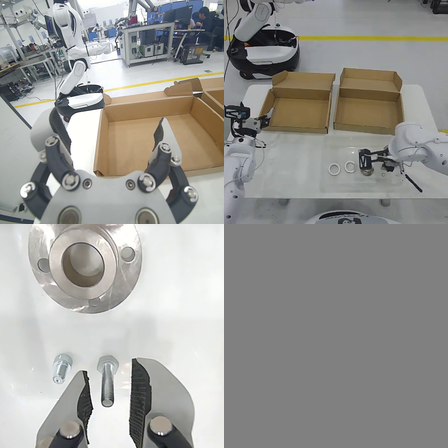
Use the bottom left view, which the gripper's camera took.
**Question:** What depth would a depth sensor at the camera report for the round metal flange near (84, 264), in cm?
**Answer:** 11cm

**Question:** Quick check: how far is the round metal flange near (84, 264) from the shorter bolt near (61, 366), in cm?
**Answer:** 7cm

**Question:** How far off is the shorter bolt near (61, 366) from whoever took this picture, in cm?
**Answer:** 15cm

